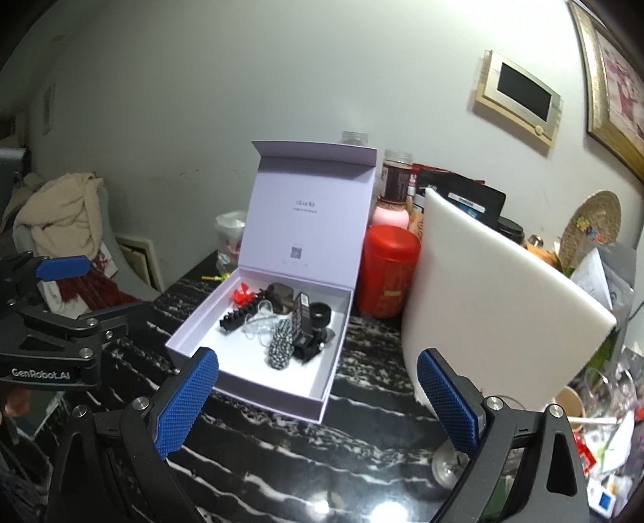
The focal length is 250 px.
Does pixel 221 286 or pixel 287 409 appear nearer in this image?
pixel 287 409

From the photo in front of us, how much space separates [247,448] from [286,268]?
0.31 metres

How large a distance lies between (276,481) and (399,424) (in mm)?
172

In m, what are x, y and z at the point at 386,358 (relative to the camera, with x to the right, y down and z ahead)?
(0.103, 0.155, 0.372)

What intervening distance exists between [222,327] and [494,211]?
47.4cm

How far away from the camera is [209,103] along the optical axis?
566 mm

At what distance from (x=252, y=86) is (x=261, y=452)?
0.75 m

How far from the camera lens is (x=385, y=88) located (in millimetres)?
461

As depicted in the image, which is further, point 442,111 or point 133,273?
point 133,273

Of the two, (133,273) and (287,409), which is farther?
(133,273)

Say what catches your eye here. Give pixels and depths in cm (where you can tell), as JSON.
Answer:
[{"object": "black-and-white braided cord", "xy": [281, 345]}, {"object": "black printed strip", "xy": [303, 316], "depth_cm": 37.4}, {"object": "pale lilac box", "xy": [323, 389]}, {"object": "black toothed strip", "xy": [241, 314], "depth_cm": 39.5}, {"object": "white board", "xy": [494, 299], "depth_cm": 20.5}, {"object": "red canister", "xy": [388, 271], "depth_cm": 40.1}]

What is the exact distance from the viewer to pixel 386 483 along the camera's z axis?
19.7 centimetres

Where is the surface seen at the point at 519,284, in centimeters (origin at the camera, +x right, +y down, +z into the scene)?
(18.0, 1.8, 17.8)

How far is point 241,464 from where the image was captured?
0.21 metres

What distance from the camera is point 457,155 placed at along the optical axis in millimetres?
483

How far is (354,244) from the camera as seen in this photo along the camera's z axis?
430 mm

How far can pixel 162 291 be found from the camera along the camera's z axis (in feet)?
3.20

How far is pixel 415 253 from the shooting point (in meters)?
0.40
